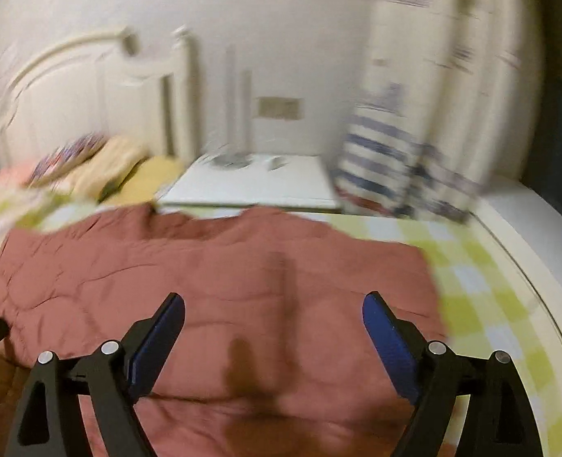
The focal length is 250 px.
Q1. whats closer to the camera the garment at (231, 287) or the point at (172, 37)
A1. garment at (231, 287)

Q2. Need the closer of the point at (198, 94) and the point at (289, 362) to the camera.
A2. point at (289, 362)

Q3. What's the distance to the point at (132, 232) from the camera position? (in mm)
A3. 279

